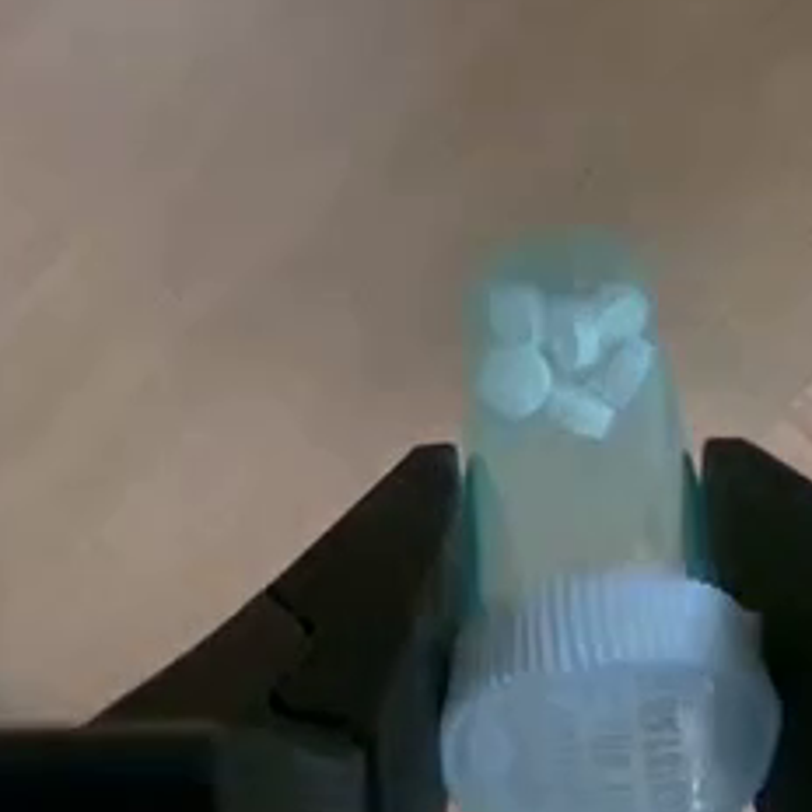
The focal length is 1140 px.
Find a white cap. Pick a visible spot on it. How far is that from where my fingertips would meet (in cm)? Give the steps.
Where the fingertips would meet: at (594, 488), depth ≈ 10.9 cm
White cap: at (614, 712), depth ≈ 7.6 cm
Ahead = object depth - fingertip depth = 7.6 - 10.9 = -3.3 cm
Right of the fingertips ≈ -0.2 cm
Down from the fingertips ≈ 1.0 cm
Distance = sqrt(ahead^2 + right^2 + down^2) = sqrt((-3.3)^2 + (-0.2)^2 + 1.0^2) = 3.5 cm
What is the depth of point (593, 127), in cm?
13.4
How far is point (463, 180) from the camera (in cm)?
13.7
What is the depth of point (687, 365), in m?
0.141
